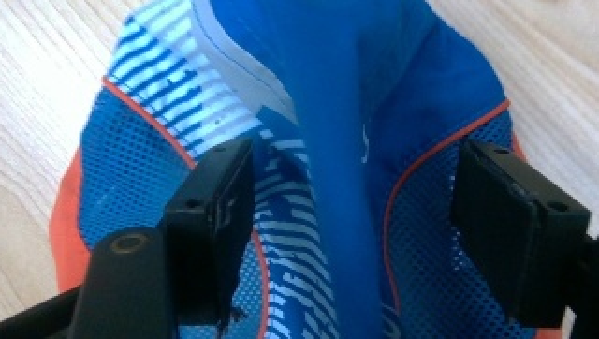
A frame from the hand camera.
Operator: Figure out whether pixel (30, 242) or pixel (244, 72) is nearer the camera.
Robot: pixel (244, 72)
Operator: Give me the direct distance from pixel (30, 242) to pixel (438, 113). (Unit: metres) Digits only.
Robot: 0.159
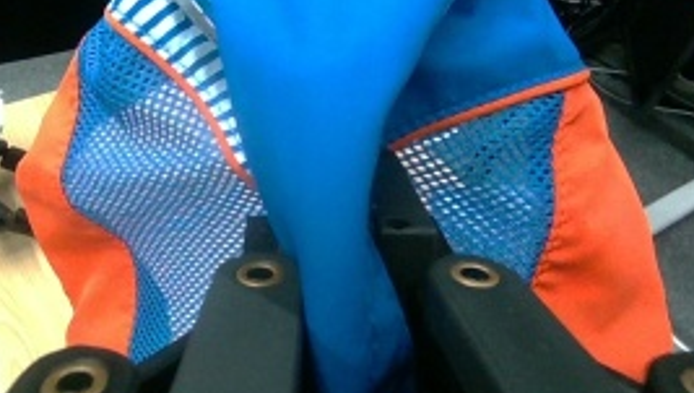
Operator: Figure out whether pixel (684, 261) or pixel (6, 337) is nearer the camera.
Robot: pixel (6, 337)
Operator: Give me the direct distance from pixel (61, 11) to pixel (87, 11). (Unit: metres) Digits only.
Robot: 0.077
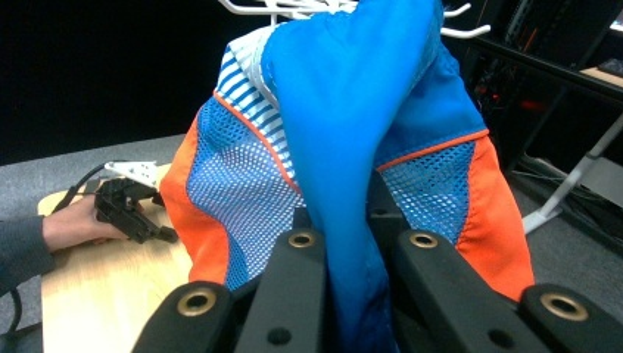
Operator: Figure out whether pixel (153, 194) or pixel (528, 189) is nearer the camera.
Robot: pixel (153, 194)
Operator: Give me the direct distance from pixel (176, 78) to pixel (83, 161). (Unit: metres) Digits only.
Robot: 0.637
